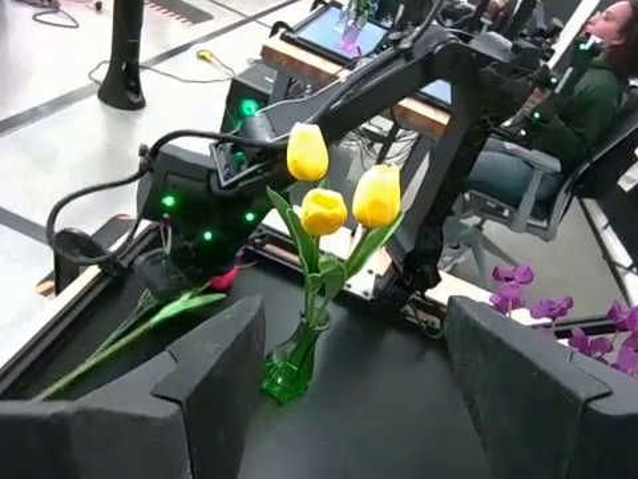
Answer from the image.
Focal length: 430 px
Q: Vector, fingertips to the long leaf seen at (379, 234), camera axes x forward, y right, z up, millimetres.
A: (211, 33, 25)
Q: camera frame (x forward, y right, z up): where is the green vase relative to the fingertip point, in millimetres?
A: (396, -50, -139)
